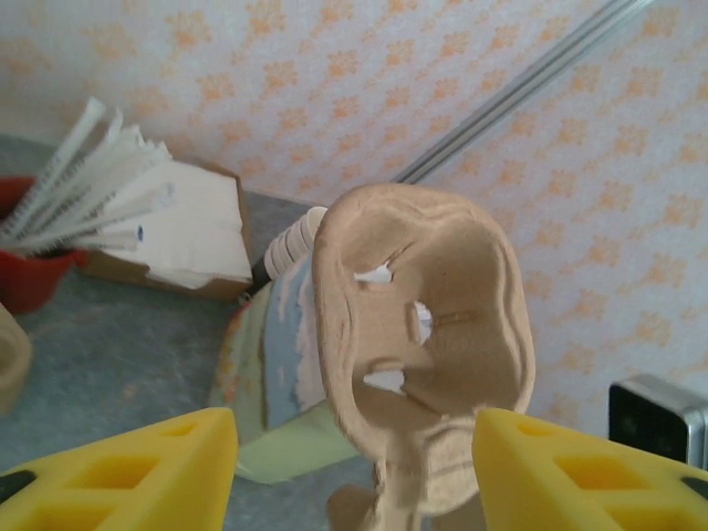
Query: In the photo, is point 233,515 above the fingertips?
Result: no
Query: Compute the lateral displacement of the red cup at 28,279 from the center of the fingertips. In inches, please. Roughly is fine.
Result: left 12 in
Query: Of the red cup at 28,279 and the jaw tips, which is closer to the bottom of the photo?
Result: the jaw tips
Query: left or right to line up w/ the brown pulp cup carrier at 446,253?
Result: right
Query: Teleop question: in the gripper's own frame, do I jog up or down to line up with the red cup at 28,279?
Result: down
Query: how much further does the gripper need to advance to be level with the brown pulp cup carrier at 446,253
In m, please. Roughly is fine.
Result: approximately 0.11 m
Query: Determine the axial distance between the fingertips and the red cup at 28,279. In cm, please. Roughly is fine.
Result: approximately 28 cm
